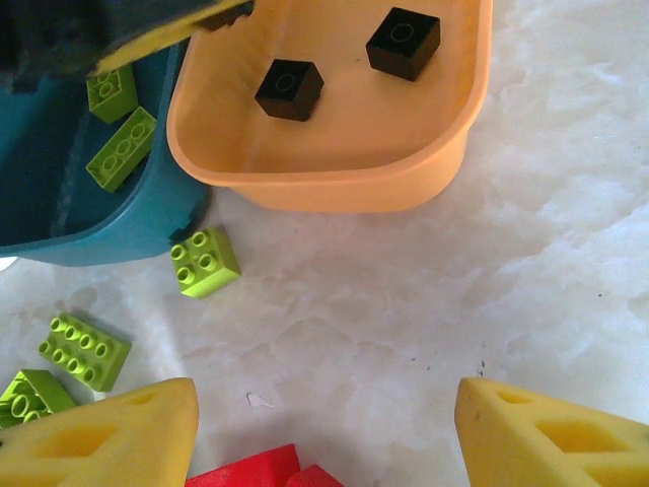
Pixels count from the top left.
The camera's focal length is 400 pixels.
Query: Scanning this photo from bottom to top, which do you reach first, the lime green lego at <206, 264> or the long lime green brick at <82, 350>?
Result: the long lime green brick
Query: When the wrist drifts left in the image from above the long lime green brick at <82, 350>, is it going toward or away from the lime green lego at <206, 264>?
Result: away from
Query: In a left-right flipped copy of this picture, which side would the long lime green brick at <82, 350> be on relative to the lime green lego at <206, 264>, right or left?
Result: right
